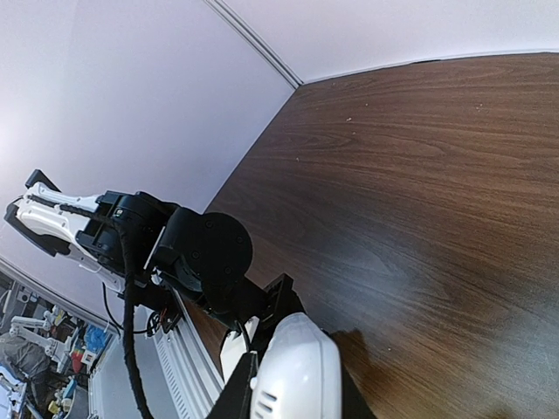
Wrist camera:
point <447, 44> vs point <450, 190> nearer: point <450, 190>
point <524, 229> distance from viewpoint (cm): 23.7
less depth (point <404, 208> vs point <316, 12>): point <404, 208>
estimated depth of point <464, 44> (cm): 45.5
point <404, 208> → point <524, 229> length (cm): 16.2
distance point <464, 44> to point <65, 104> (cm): 97.6
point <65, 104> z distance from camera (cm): 62.3
